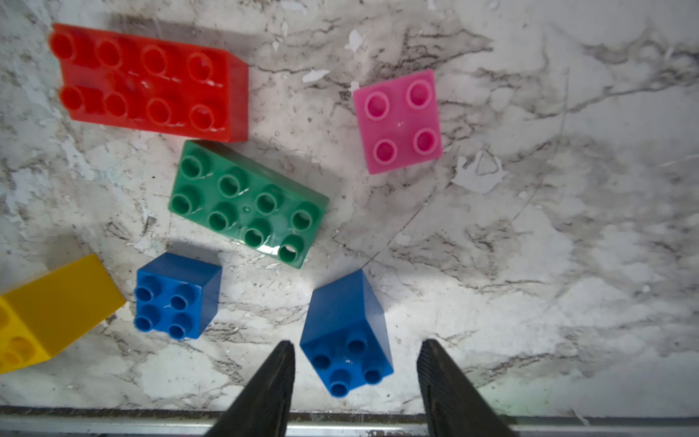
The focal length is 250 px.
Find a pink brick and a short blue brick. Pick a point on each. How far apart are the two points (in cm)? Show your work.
Pink brick: at (394, 105), depth ~ 9.7 cm
Short blue brick: at (346, 348), depth ~ 10.0 cm
Difference in the image plane ~ 9.3 cm
Depth difference = 10.0 - 9.7 = 0.3 cm
Straight-line distance = sqrt(difference in the image plane**2 + depth difference**2) = sqrt(9.3**2 + 0.3**2) = 9.3 cm
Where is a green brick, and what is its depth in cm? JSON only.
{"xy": [234, 196], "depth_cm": 10.5}
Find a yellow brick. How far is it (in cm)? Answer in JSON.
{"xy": [64, 295], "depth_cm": 11.9}
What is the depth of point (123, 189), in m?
0.126
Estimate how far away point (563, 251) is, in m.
0.136
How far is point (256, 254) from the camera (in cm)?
13.7
